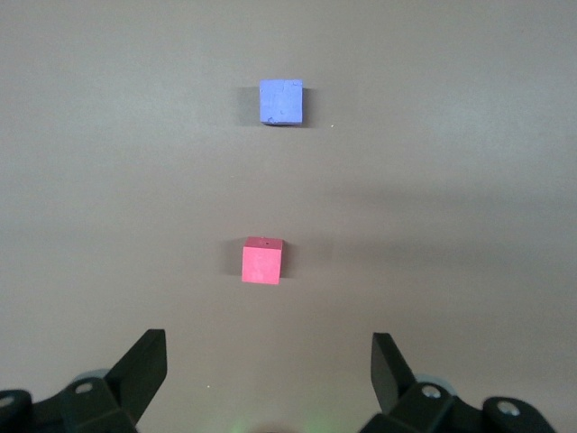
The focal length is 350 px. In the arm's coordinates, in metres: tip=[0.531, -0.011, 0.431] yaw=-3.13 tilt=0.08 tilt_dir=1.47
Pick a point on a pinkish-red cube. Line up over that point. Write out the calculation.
Pinkish-red cube: at (261, 252)
Spot straight below the gripper: (287, 214)
Gap right in the image ≈ -0.041 m
Gap up in the image ≈ -0.051 m
Image right, in the arm's axes = (cos(yaw), sin(yaw)) = (cos(-3.13), sin(-3.13)) = (-1.000, -0.012)
Image up, in the arm's axes = (-sin(yaw), cos(yaw)) = (0.012, -1.000)
Move = gap right × image right + gap up × image up = -0.041 × (-1.000, -0.012) + (-0.051) × (0.012, -1.000) = (0.040, 0.051) m
Target = tip + move = (0.531, -0.011) + (0.040, 0.051) = (0.571, 0.040) m
Distance to move = √(0.040² + 0.051²) = 0.065 m
Lined up before moving (within 0.02 m)? 0.065 ≥ 0.02, so no
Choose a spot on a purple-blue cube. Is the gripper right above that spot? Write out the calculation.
Purple-blue cube: at (281, 95)
Spot straight below the gripper: (287, 214)
Gap right in the image ≈ -0.005 m
Gap up in the image ≈ 0.183 m
Image right, in the arm's axes = (cos(yaw), sin(yaw)) = (cos(-3.13), sin(-3.13)) = (-1.000, -0.012)
Image up, in the arm's axes = (-sin(yaw), cos(yaw)) = (0.012, -1.000)
Move = gap right × image right + gap up × image up = -0.005 × (-1.000, -0.012) + 0.183 × (0.012, -1.000) = (0.007, -0.183) m
Target = tip + move = (0.531, -0.011) + (0.007, -0.183) = (0.538, -0.194) m
Distance to move = √(0.007² + (-0.183)²) = 0.183 m
Lined up (within 0.02 m)? 0.183 ≥ 0.02, so no
